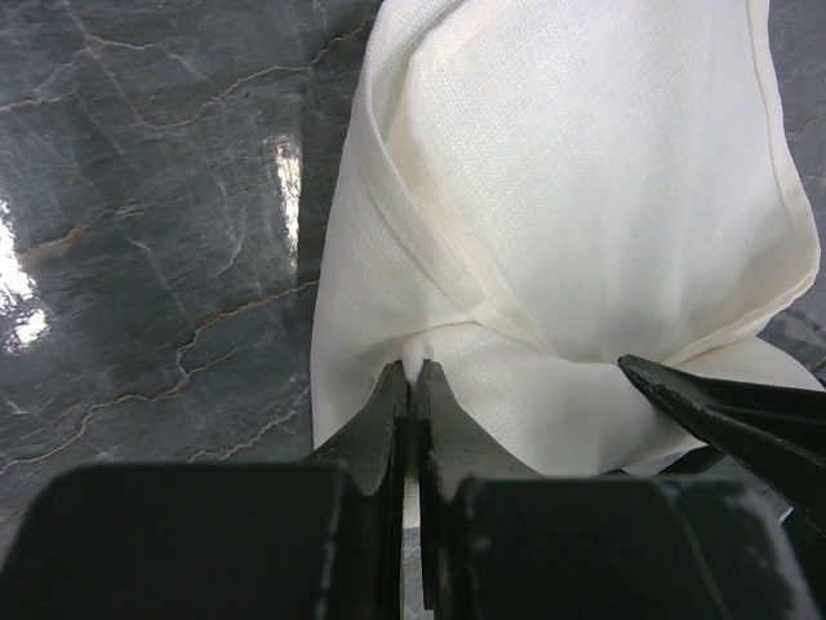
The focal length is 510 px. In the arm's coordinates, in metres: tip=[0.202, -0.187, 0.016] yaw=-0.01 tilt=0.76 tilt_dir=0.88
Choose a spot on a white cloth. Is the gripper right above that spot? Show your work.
White cloth: at (569, 194)
Going straight down, the gripper lands at: (399, 363)
Offset right in the picture ≈ 0.067 m
Offset up in the picture ≈ 0.048 m
Picture right, in the arm's axes = (cos(yaw), sin(yaw)) = (cos(-0.01), sin(-0.01)) = (1.000, -0.010)
Picture up, in the arm's axes = (-sin(yaw), cos(yaw)) = (0.010, 1.000)
Move = offset right × picture right + offset up × picture up = 0.067 × (1.000, -0.010) + 0.048 × (0.010, 1.000) = (0.067, 0.047) m
Goal = tip + move = (0.202, -0.187) + (0.067, 0.047) = (0.269, -0.140) m
Distance to move = √(0.067² + 0.047²) = 0.082 m
Lined up (within 0.02 m)? 0.082 ≥ 0.02, so no
